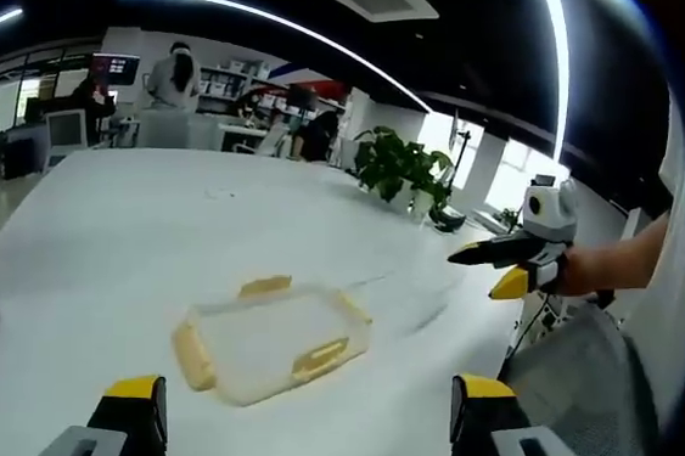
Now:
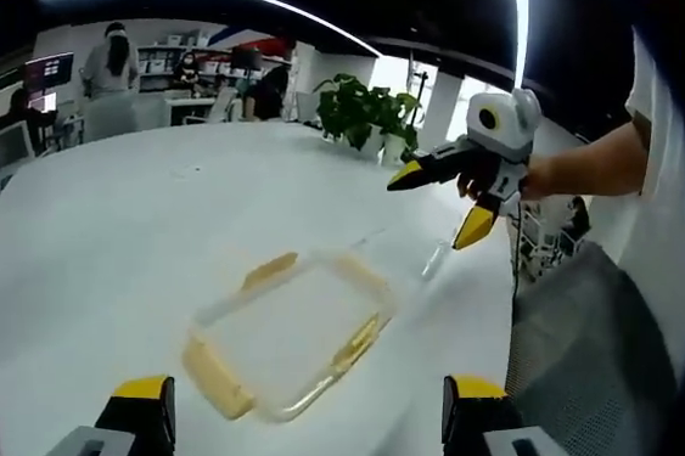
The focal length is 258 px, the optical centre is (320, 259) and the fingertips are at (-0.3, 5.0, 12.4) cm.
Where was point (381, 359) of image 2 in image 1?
[344, 380]
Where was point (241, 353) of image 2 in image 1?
[220, 343]
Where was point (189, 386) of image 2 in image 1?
[172, 358]
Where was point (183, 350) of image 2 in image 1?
[174, 329]
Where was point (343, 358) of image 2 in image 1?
[303, 368]
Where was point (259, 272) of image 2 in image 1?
[255, 286]
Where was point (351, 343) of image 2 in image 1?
[310, 355]
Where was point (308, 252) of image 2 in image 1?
[307, 281]
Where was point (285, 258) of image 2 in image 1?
[280, 278]
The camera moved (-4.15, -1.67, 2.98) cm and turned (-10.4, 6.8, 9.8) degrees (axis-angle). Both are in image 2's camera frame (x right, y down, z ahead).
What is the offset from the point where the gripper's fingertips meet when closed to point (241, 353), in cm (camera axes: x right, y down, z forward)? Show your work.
Same point in image 1: (220, 343)
Lens distortion: small
With the camera's turn undone = (220, 343) rotated by (10.4, -6.8, -9.8) degrees = (201, 315)
Disparity in x = 201 - 241 = -40 px
Pixels from centre = 201 - 320 = -119 px
Depth = (focal length * move right - pixels from centre * move ahead) / disparity = (258 * (-4.15) - (-119) * 2.98) / (-40) = (-1070.7 - (-354.62)) / (-40) = -716.08 / (-40) = 17.9 cm
Right of the camera ~ -6.0 cm
Down from the camera ~ 7.1 cm
Offset = (right, down, depth) - fingertips = (-6.0, 7.1, 17.9) - (-0.3, 5.0, 12.4) = (-5.7, 2.1, 5.5) cm
Would the fingertips close on that exact spot? no
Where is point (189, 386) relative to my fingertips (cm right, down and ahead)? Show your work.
Same point in image 1: (172, 358)
Lens distortion: large, but it has little effect on this depth
With the camera's turn undone = (172, 358) rotated by (10.4, -6.8, -9.8) degrees = (155, 339)
Disparity in y = 339 - 386 = -47 px
Pixels from centre = 339 - 259 = 80 px
Depth = (focal length * move down - pixels from centre * move ahead) / disparity = (258 * (-1.67) - 80 * 2.98) / (-47) = (-430.86 - 238.4) / (-47) = -669.26 / (-47) = 14.2 cm
Right of the camera ~ -8.9 cm
Down from the camera ~ 8.5 cm
Offset = (right, down, depth) - fingertips = (-8.9, 8.5, 14.2) - (-0.3, 5.0, 12.4) = (-8.6, 3.5, 1.8) cm
Would the fingertips close on that exact spot? no
